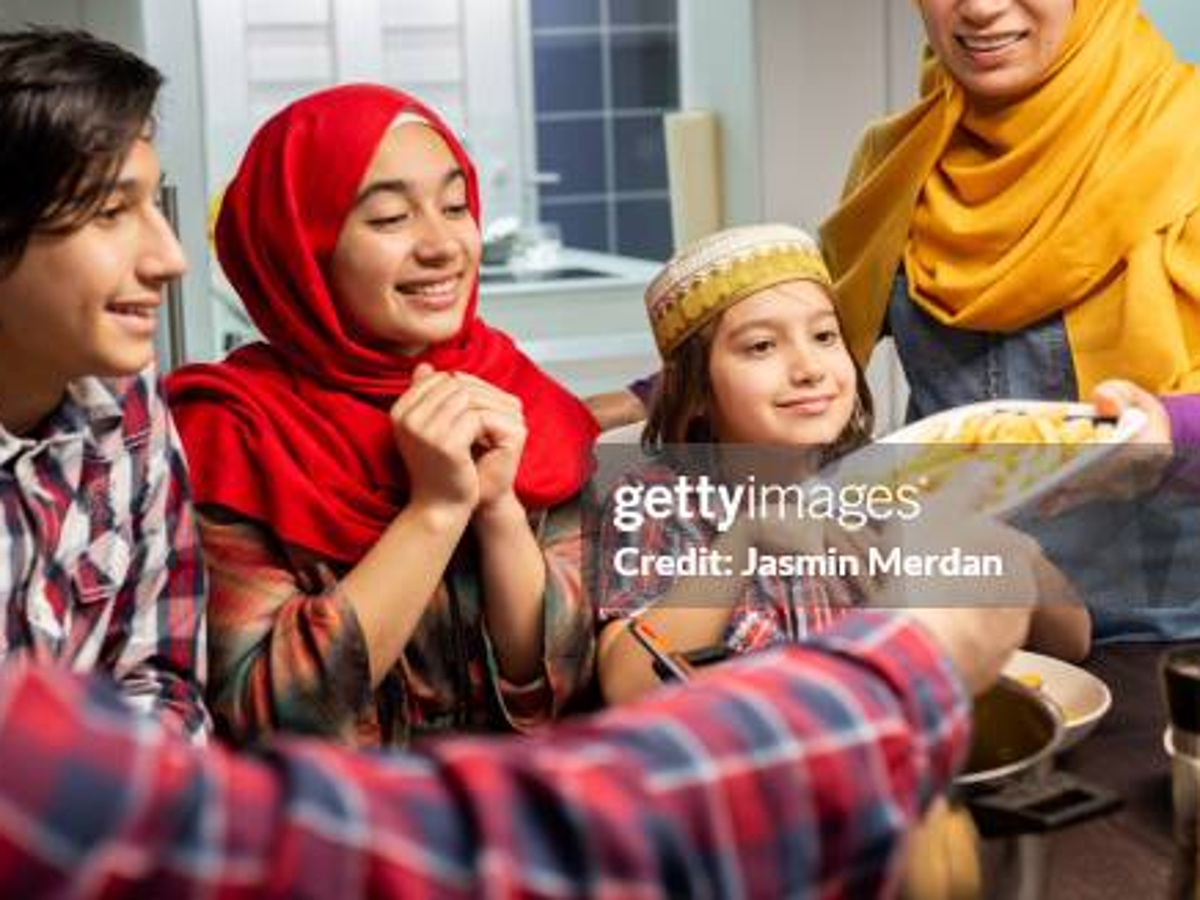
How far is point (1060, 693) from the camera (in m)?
1.08
